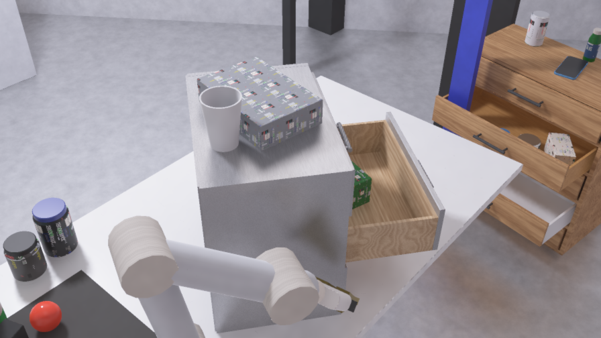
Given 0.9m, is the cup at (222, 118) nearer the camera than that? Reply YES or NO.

NO

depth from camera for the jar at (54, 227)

1.52m

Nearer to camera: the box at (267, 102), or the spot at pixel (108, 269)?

the box at (267, 102)

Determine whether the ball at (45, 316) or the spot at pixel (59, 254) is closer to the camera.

the ball at (45, 316)

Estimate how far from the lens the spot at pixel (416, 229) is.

1.35m

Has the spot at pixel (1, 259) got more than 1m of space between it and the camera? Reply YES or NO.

YES

